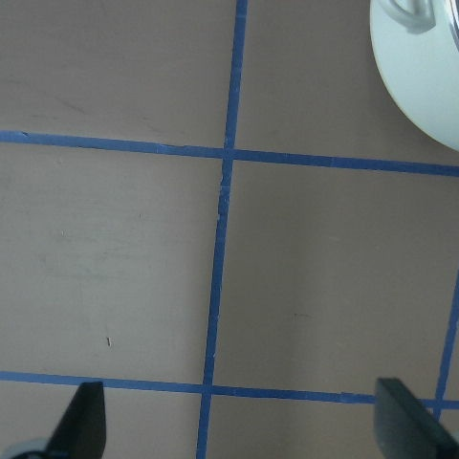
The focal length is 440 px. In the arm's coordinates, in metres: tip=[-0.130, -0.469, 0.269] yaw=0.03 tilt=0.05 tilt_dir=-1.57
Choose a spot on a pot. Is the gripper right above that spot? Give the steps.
Pot: at (438, 48)
Going straight down, the gripper lands at: (214, 247)
Offset right in the picture ≈ 0.148 m
Offset up in the picture ≈ 0.156 m
Picture right, in the arm's axes = (cos(yaw), sin(yaw)) = (cos(0.03), sin(0.03)) = (1.000, 0.030)
Picture up, in the arm's axes = (-sin(yaw), cos(yaw)) = (-0.030, 1.000)
Move = offset right × picture right + offset up × picture up = 0.148 × (1.000, 0.030) + 0.156 × (-0.030, 1.000) = (0.143, 0.160) m
Target = tip + move = (-0.130, -0.469) + (0.143, 0.160) = (0.013, -0.309) m
Length of the move = √(0.143² + 0.160²) = 0.215 m
Lined up (within 0.02 m)? 0.215 ≥ 0.02, so no
